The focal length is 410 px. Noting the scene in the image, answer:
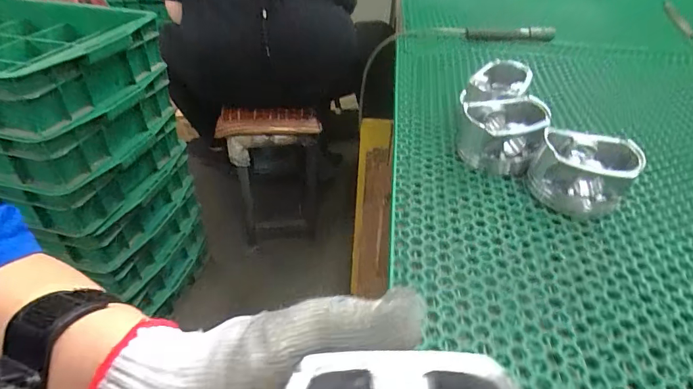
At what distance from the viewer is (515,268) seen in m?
0.304

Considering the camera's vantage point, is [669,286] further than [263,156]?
No

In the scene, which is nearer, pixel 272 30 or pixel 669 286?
pixel 669 286

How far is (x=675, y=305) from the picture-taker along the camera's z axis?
0.279 meters

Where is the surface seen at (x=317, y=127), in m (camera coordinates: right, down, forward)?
(-0.070, -0.162, 0.997)

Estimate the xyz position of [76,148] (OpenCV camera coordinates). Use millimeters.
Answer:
(-413, -71, 633)

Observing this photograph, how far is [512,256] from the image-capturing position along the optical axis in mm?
312

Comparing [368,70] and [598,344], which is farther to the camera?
[368,70]

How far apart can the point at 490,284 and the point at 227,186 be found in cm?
130.0

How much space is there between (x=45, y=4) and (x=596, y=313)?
96.6 centimetres

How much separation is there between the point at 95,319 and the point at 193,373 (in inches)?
3.50

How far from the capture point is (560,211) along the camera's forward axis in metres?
0.344

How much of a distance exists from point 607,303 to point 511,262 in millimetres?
65

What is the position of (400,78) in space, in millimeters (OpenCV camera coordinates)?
(72, -157, 559)

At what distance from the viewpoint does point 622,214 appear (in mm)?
347

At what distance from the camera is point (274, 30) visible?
120.3cm

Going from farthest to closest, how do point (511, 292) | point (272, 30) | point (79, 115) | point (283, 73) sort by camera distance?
point (283, 73)
point (272, 30)
point (79, 115)
point (511, 292)

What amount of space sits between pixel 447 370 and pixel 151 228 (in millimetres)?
843

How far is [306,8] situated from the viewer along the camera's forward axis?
1.112 metres

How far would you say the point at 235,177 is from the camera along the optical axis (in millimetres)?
1476

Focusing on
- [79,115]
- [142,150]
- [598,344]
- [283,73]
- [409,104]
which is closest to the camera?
[598,344]

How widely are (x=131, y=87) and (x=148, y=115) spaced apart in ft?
0.253

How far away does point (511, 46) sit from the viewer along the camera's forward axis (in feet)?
2.081
